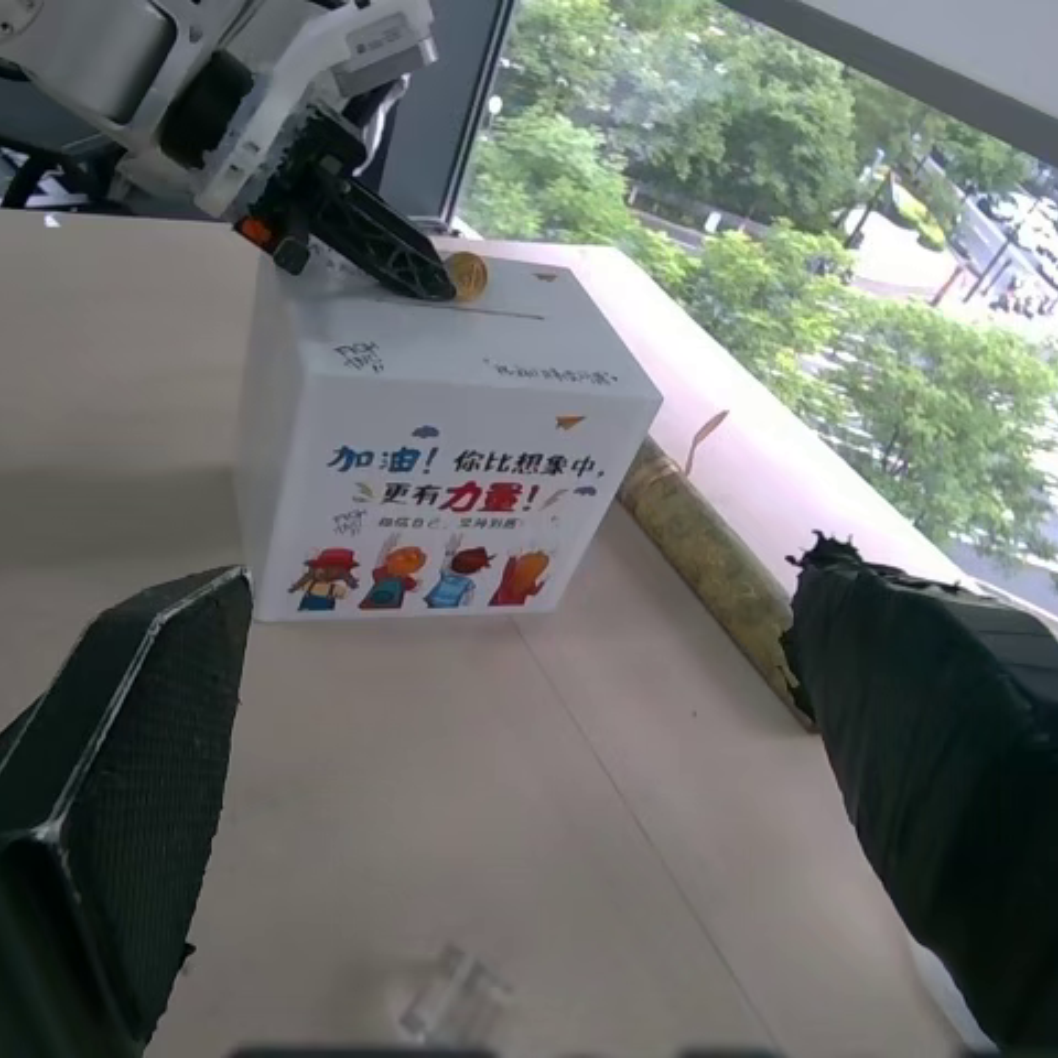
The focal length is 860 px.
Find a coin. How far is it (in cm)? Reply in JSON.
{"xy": [466, 270], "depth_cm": 45.3}
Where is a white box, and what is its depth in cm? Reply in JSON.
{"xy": [437, 452], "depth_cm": 42.4}
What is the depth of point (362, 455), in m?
0.41
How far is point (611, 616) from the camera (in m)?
0.53
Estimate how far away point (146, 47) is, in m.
0.34
